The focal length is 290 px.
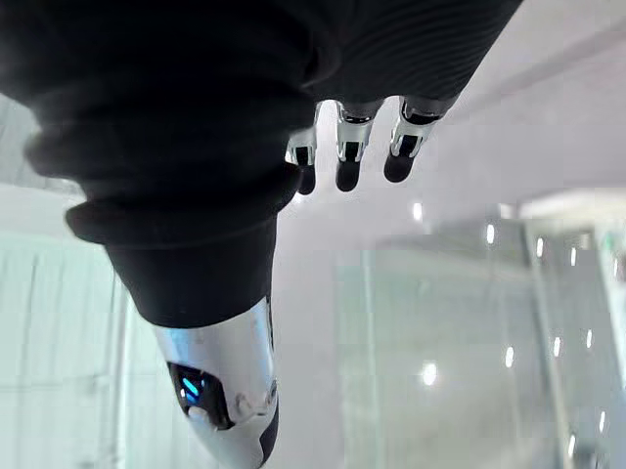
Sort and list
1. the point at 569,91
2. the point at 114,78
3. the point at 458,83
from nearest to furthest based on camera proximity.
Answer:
the point at 114,78
the point at 458,83
the point at 569,91

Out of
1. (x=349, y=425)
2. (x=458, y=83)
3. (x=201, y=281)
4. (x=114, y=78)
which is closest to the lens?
(x=114, y=78)

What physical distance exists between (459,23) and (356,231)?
2.566 ft

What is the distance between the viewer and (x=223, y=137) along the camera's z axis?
0.151 feet

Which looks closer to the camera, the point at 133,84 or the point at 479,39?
the point at 133,84

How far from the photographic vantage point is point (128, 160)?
4.5 centimetres

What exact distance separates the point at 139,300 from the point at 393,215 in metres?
0.721

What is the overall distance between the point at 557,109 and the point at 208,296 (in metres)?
0.649

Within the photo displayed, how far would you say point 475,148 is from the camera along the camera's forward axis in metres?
0.587

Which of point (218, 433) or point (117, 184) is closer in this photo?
point (117, 184)

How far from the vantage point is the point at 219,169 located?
0.049 meters

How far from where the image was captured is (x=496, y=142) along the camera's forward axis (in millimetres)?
558

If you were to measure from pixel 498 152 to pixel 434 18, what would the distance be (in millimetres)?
622

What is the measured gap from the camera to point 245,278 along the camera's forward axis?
0.217 ft

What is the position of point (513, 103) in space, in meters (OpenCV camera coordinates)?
(0.384, -0.264, 0.542)

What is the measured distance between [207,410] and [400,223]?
69.9 centimetres

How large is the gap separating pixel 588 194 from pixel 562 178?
0.047 metres

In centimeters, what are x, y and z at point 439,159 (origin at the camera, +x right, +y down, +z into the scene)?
(29.5, -18.8, 64.5)

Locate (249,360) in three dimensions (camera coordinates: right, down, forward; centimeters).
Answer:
(-1.5, 3.1, 7.9)

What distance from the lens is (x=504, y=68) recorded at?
561 millimetres

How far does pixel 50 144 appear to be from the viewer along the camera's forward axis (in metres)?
0.044

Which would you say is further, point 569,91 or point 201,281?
point 569,91

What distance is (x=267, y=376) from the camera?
89 millimetres
